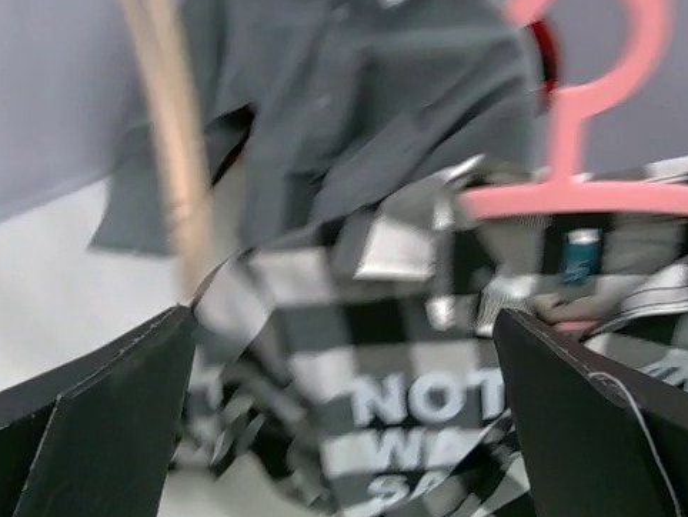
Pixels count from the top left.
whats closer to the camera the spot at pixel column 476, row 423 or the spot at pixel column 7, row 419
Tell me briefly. That would be the spot at pixel column 7, row 419.
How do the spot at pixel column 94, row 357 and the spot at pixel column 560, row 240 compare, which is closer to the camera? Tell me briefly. the spot at pixel column 94, row 357
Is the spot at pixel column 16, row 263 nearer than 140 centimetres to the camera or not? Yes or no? Yes.
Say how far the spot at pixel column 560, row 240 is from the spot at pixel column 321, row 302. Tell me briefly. Close to 14.8 centimetres.
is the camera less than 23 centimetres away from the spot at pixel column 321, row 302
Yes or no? No.
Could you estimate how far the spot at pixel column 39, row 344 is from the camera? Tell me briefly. Roughly 58.8 centimetres from the viewpoint.
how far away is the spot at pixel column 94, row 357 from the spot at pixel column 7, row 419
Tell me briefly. Straight line: 2.9 centimetres.
